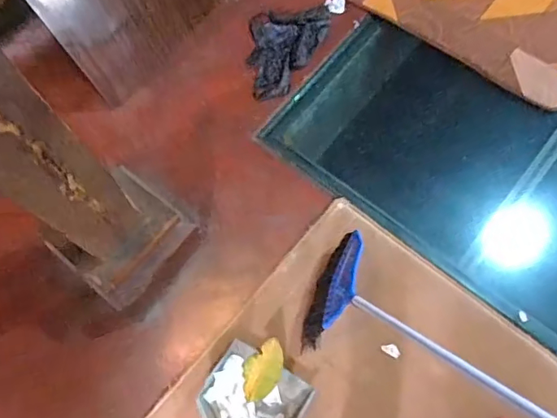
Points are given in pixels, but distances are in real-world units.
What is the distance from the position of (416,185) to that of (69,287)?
1030 mm

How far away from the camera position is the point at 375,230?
138.9 cm

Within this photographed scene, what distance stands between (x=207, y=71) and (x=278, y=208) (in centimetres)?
51.9

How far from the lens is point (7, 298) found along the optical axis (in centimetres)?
141.8

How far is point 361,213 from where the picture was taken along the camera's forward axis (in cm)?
143.3

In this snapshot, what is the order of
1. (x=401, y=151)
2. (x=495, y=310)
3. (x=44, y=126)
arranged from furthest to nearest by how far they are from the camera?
(x=401, y=151), (x=495, y=310), (x=44, y=126)

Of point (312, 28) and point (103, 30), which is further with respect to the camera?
point (312, 28)

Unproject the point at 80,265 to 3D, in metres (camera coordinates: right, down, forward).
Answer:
(-0.484, 0.138, 1.230)

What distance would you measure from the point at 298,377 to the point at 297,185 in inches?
21.26

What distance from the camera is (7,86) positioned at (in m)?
0.671

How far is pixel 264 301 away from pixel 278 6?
1097mm

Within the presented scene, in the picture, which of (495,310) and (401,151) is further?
(401,151)

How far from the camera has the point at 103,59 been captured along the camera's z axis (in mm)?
1482

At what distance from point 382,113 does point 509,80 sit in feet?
1.306

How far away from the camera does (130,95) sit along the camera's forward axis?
5.164 ft

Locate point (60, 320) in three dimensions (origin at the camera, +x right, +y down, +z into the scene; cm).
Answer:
(-60.4, 30.8, 139.1)

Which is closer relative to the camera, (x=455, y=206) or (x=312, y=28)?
(x=455, y=206)

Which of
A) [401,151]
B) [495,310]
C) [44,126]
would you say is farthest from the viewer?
[401,151]

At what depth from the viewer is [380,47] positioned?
167.1 cm

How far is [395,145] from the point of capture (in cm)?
153.4

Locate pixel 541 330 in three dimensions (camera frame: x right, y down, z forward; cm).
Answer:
(68.7, 31.8, 132.7)

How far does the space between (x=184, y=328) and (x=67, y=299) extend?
13.73 inches

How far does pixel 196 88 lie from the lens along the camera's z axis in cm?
160.7
